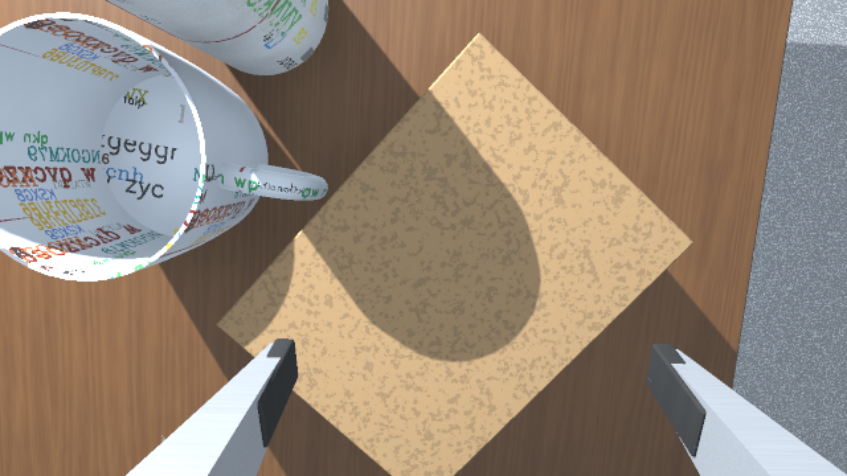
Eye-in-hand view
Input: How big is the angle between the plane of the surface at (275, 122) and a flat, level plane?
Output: About 0 degrees
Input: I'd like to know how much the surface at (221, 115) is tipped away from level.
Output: About 88 degrees
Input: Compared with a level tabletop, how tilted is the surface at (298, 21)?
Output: About 90 degrees
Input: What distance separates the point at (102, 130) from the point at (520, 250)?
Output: About 21.8 cm
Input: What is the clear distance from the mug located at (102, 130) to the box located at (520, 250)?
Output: About 0.5 cm
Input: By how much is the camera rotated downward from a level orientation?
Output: About 82 degrees
